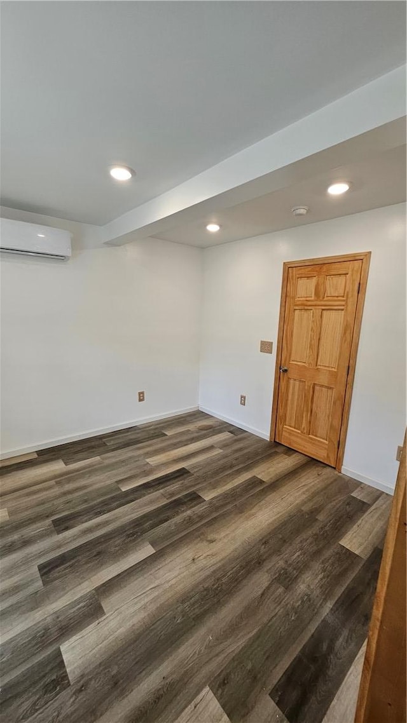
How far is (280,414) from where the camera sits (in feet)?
10.8

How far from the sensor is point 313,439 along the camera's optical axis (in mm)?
2998

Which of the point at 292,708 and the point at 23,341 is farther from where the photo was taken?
the point at 23,341

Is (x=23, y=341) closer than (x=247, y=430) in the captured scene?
Yes

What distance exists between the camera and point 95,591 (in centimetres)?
154

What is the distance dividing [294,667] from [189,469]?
5.38 feet

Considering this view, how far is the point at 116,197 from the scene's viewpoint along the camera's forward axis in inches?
90.5

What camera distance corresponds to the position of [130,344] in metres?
3.56

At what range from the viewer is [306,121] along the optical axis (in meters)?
1.31

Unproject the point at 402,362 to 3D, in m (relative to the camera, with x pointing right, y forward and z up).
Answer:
(1.64, 2.33, -0.01)

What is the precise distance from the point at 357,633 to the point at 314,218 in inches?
117

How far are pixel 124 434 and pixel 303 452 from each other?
210 cm

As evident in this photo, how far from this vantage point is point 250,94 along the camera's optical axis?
119 centimetres

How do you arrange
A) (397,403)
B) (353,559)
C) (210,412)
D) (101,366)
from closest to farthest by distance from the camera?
1. (353,559)
2. (397,403)
3. (101,366)
4. (210,412)

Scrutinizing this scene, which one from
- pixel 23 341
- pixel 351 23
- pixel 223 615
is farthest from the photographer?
pixel 23 341

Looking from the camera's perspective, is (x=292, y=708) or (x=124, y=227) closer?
(x=292, y=708)

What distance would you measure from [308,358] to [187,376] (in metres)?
1.89

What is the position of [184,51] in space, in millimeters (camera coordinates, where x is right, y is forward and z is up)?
(-67, 1014, 1109)

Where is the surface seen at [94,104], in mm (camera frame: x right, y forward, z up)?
(-495, 1286, 1167)

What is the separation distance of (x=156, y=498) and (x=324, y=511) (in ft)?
4.37

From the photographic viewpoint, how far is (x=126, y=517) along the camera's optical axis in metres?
2.10

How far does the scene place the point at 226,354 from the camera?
3.93 m

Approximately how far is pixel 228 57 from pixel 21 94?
0.92m
